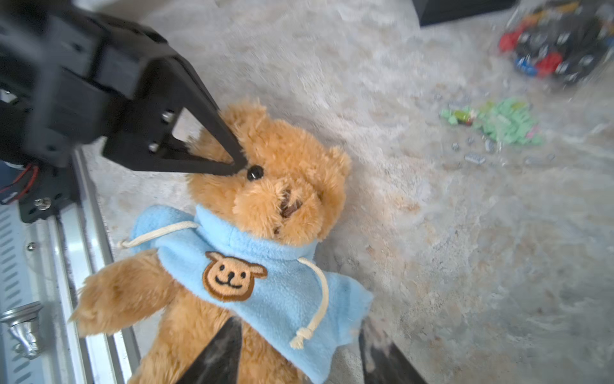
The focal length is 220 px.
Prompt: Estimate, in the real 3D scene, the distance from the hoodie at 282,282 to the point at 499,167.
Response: 25.7 cm.

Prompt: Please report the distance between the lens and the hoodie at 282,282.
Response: 15.5 cm.

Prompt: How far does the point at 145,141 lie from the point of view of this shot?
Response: 13.1 cm.

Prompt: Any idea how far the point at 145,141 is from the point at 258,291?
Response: 11.4 cm.

